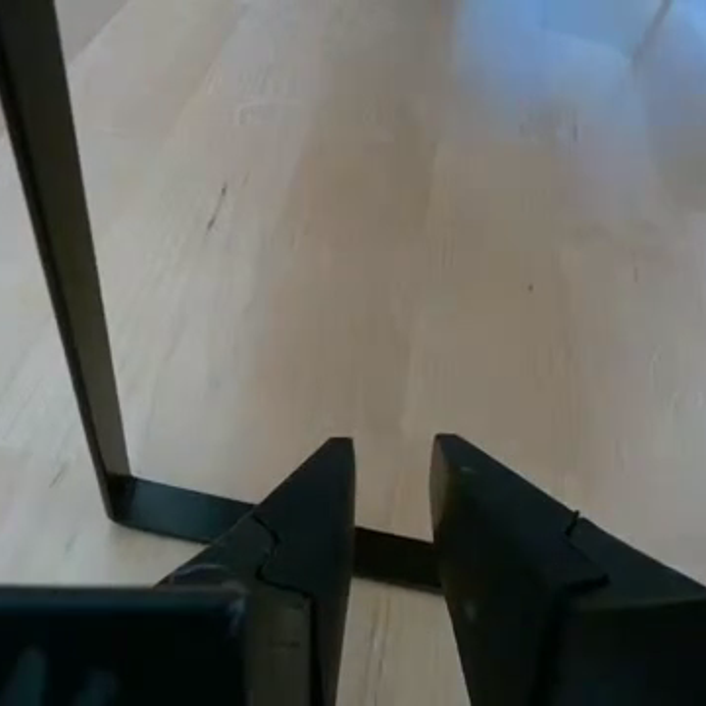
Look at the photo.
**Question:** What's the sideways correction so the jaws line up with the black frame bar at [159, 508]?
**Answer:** left by 49 mm

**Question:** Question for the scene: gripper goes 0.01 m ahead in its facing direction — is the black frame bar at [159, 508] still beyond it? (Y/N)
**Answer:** Y

